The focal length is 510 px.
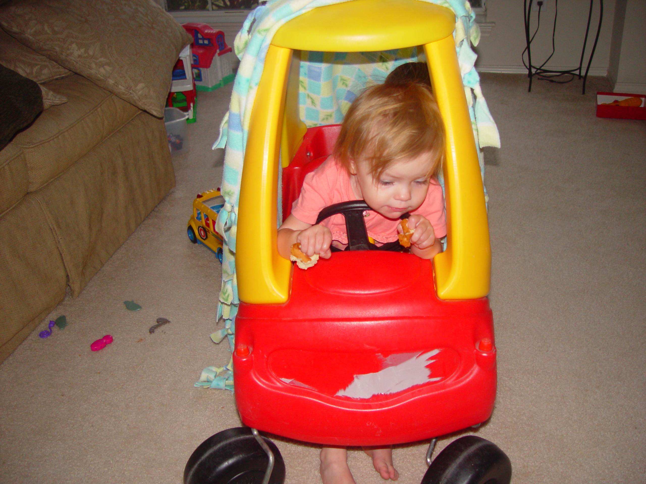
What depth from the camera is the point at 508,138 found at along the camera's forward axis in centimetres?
203

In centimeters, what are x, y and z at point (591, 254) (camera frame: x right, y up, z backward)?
(73, -3, -137)

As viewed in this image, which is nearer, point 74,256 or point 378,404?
point 378,404

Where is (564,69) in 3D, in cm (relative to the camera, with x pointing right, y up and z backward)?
(129, 93, -271)

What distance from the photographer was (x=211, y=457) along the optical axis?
0.76 metres

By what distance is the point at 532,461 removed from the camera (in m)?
0.89

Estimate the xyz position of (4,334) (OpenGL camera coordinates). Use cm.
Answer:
(-66, -19, -106)

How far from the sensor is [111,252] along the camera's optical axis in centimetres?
140

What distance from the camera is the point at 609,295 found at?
4.05ft

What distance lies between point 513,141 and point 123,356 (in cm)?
163

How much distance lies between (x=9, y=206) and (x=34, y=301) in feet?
0.71

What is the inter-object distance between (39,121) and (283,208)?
24.1 inches

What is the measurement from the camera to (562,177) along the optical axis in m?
1.75

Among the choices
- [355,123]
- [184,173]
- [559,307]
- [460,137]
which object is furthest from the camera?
[184,173]

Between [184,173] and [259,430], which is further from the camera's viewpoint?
[184,173]

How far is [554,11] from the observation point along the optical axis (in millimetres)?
2588

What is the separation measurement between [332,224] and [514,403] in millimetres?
499

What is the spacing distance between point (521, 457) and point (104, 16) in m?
1.50

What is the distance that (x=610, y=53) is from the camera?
104 inches

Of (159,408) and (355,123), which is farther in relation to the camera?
(159,408)

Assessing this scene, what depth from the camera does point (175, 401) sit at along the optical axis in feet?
3.31

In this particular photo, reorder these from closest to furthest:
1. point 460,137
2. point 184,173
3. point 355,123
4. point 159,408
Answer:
point 460,137 → point 355,123 → point 159,408 → point 184,173

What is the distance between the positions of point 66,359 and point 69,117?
0.57 meters
